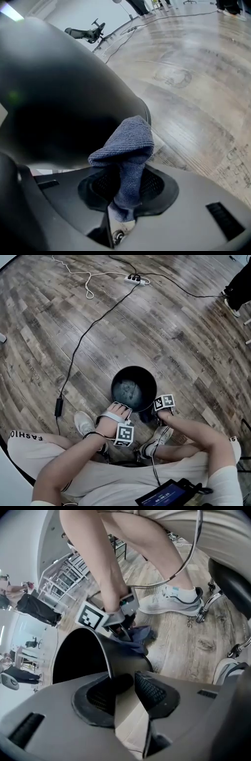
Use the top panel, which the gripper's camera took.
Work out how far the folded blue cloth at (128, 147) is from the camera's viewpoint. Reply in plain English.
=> Maybe 7.1 centimeters.
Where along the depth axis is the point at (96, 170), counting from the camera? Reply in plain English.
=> Somewhere near 7.0 centimeters.
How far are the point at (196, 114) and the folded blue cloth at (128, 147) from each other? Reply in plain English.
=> About 15.4 centimeters.
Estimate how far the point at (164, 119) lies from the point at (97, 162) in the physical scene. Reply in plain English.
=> Around 15.3 centimeters, point to point.
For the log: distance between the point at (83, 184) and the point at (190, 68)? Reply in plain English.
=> About 30.3 centimeters.
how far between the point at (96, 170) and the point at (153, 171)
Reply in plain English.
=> I get 6.0 centimeters.
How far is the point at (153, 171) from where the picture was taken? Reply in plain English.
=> About 6.6 centimeters from the camera.
